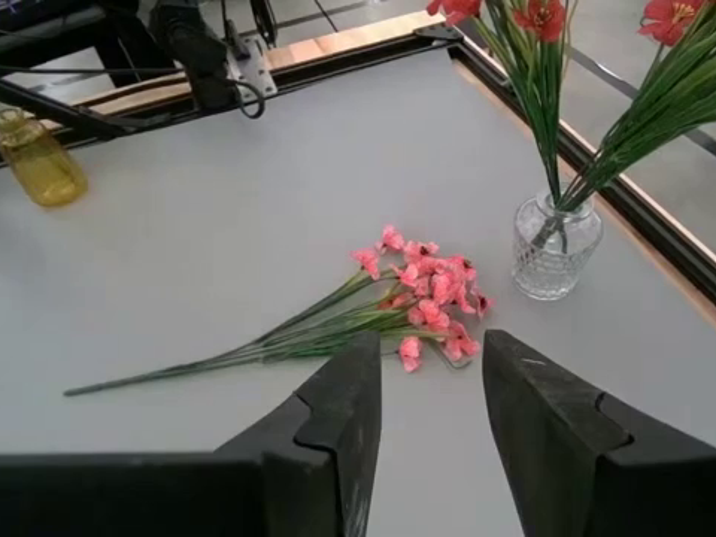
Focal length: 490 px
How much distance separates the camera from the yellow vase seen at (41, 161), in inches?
23.4 in
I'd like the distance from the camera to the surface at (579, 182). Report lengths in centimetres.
36.6 cm
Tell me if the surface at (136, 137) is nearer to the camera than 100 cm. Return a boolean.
true
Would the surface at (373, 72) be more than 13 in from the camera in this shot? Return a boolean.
true
